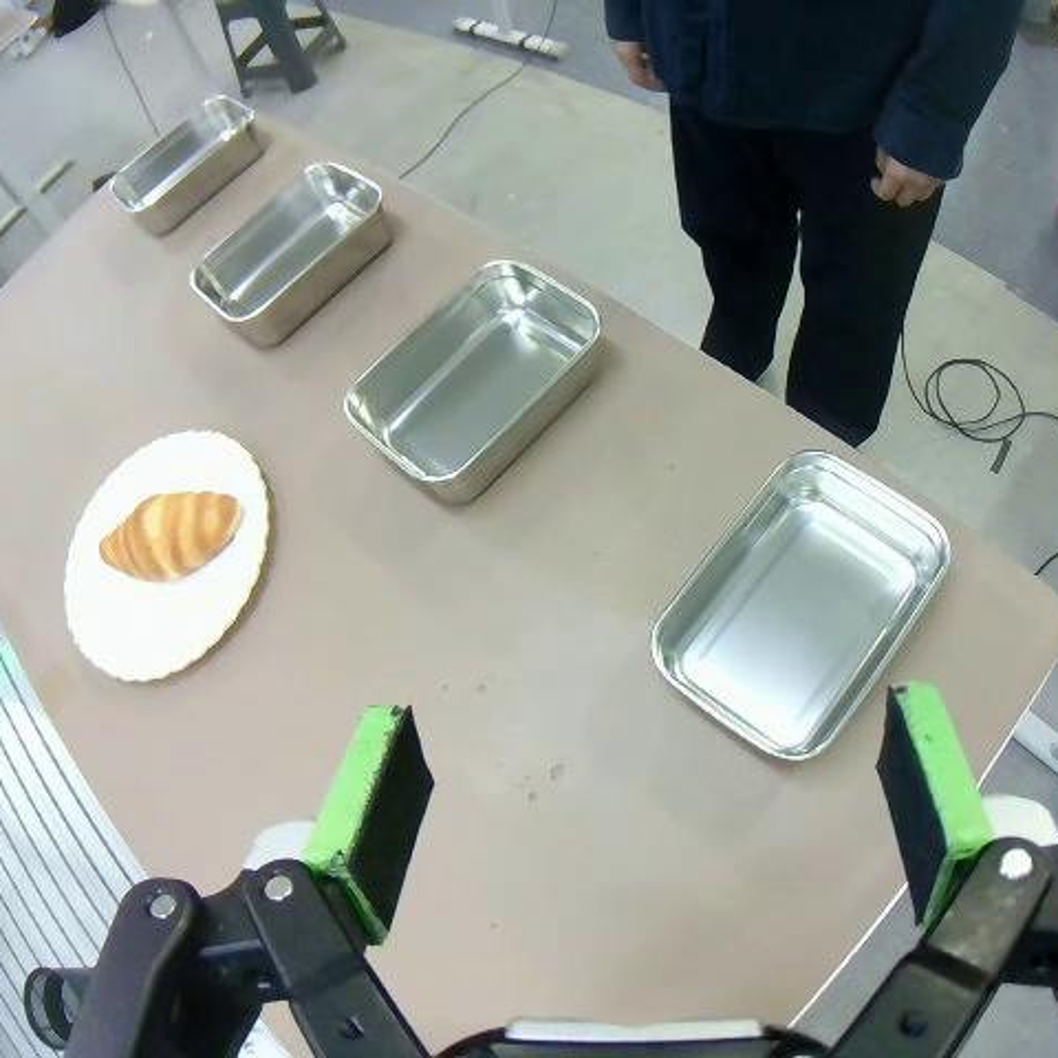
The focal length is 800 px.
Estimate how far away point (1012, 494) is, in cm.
150.9
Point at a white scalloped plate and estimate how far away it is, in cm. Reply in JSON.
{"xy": [139, 629], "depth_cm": 56.1}
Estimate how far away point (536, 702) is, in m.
0.520
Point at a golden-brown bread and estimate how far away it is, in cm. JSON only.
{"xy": [175, 534], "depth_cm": 56.3}
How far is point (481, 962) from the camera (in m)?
0.455
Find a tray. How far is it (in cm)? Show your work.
Position in the image: (783, 629)
Edges: (720, 542), (886, 663)
Size in the image = sqrt((886 - 720)^2 + (663 - 542)^2) = 205 px
Actual size: about 13.7 cm
Distance = focal length * actual size / size in the image = 800 * 13.7 / 205 = 53.5 cm
